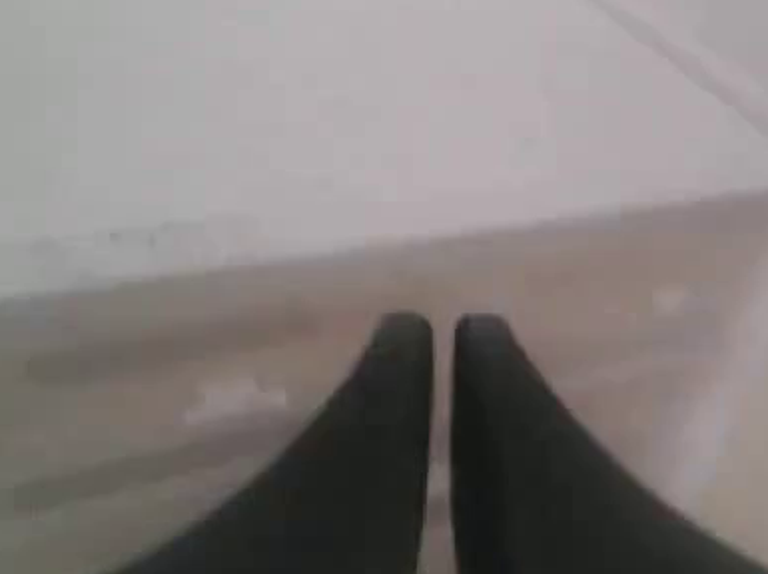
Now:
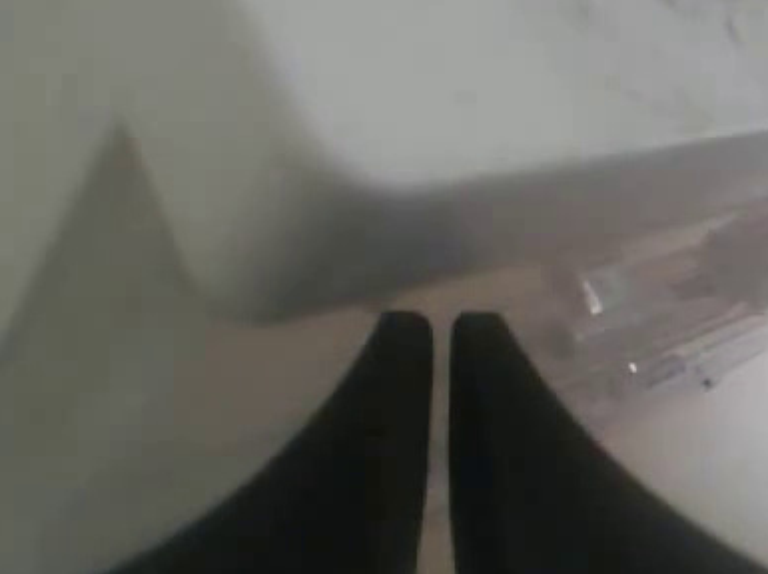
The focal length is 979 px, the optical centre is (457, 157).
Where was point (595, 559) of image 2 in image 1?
on the gripper
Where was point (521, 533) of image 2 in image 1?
on the gripper
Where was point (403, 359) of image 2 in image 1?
on the gripper
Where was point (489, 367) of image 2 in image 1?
on the gripper
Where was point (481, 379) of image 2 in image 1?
on the gripper
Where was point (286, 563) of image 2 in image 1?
on the gripper
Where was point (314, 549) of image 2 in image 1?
on the gripper
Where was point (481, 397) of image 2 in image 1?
on the gripper
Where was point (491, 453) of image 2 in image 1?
on the gripper
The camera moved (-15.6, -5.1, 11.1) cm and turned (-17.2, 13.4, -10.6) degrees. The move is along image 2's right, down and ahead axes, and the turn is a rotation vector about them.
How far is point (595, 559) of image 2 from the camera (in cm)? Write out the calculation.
Match in image 1: it moves with the camera, so can't triangulate
Depth by eye ≈ 6.3 cm
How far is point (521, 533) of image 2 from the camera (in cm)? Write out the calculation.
Match in image 1: it moves with the camera, so can't triangulate
Depth by eye ≈ 6.9 cm
